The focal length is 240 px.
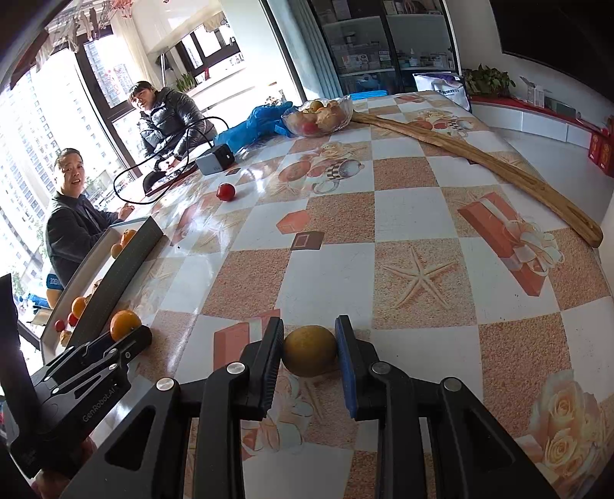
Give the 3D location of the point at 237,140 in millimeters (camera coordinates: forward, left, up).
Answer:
(403, 140, 239)

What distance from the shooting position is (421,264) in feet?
0.456

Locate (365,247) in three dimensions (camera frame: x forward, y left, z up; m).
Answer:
(0.164, -0.039, 0.011)

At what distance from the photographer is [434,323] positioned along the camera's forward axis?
0.113 meters

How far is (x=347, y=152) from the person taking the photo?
0.900 feet

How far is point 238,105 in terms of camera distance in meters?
1.412

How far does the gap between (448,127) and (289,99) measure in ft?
4.274

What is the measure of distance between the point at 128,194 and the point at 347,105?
2.170 m

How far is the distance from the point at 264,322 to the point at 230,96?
185.5cm

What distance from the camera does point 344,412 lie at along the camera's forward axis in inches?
3.85

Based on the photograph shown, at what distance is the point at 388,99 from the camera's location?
1.377 feet

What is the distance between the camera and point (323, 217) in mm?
199

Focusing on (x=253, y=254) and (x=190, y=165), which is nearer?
(x=253, y=254)

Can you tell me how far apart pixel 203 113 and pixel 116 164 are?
1.047 metres

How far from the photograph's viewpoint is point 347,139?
30.6 centimetres

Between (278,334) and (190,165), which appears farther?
(190,165)

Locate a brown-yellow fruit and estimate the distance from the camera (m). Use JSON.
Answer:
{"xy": [310, 351], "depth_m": 0.102}
